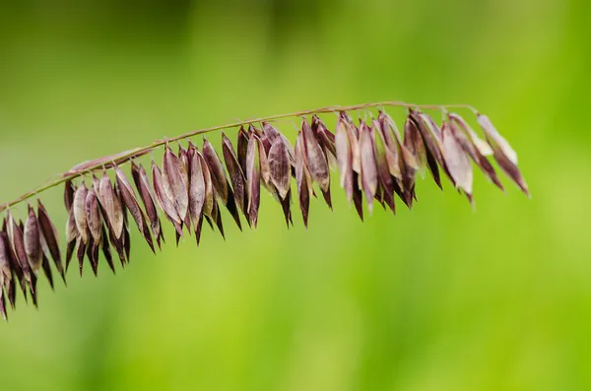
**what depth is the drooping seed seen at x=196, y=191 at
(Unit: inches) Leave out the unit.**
4.6

